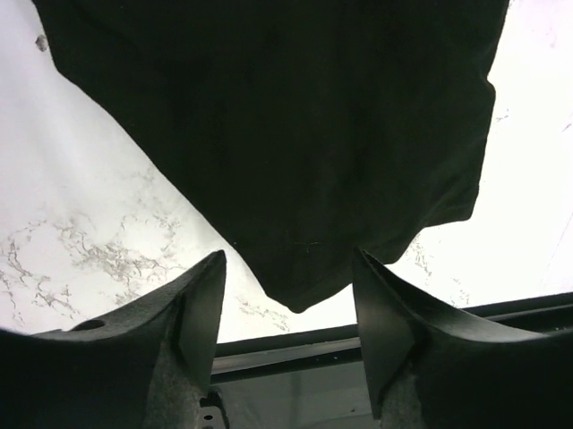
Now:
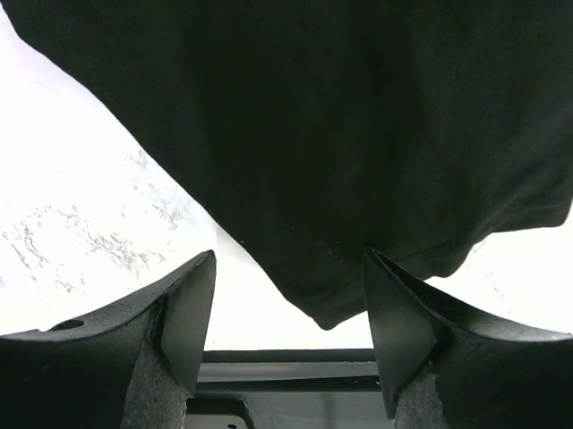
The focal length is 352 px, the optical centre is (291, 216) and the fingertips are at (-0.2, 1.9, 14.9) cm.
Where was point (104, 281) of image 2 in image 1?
[91, 291]
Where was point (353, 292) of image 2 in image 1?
[325, 285]
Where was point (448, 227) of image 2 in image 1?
[398, 224]
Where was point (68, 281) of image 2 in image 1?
[50, 294]
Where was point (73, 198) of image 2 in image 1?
[72, 212]
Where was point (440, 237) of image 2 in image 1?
[393, 233]
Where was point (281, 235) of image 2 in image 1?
[268, 237]
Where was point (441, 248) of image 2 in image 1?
[393, 241]
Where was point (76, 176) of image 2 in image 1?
[80, 191]
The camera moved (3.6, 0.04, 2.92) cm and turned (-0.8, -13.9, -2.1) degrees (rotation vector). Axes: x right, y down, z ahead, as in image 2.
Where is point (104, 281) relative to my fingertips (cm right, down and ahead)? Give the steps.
Match in image 1: (91, 291)
Lens distortion: small
Corrected for the turn = (91, 291) rotated by (0.8, 13.9, 2.1) degrees = (190, 274)
Shift in x = 190 − 104 = 86 px
Pixels from centre = 190 − 291 = -101 px
Depth = (focal length × move right − pixels from centre × move ahead) ÷ shift = (352 × 3.6 − (-101) × 2.92) ÷ 86 = (1267.2 − (-294.92)) ÷ 86 = 1562.12 ÷ 86 = 18.2 cm
Right of the camera = (x − centre x) × depth ÷ focal length = (104 − 291) × 18.2 ÷ 352 = -9.7 cm
Down from the camera = (y − centre y) × depth ÷ focal length = (281 − 216) × 18.2 ÷ 352 = 3.4 cm
Offset = (right, down, depth) − fingertips = (-9.7, 3.4, 18.2) − (-0.2, 1.9, 14.9) = (-9.5, 1.5, 3.3) cm
Between the fingers? no
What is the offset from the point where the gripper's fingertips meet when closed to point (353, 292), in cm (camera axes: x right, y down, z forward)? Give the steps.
Match in image 1: (325, 285)
Lens distortion: small
Corrected for the turn = (325, 285) rotated by (0.8, 13.9, 2.1) degrees = (412, 286)
Shift in x = 412 − 353 = 59 px
Pixels from centre = 412 − 291 = 121 px
Depth = (focal length × move right − pixels from centre × move ahead) ÷ shift = (352 × 3.6 − 121 × 2.92) ÷ 59 = (1267.2 − 353.32) ÷ 59 = 913.88 ÷ 59 = 15.5 cm
Right of the camera = (x − centre x) × depth ÷ focal length = (353 − 291) × 15.5 ÷ 352 = 2.7 cm
Down from the camera = (y − centre y) × depth ÷ focal length = (292 − 216) × 15.5 ÷ 352 = 3.3 cm
Offset = (right, down, depth) − fingertips = (2.7, 3.3, 15.5) − (-0.2, 1.9, 14.9) = (2.9, 1.4, 0.6) cm
Between the fingers? maybe
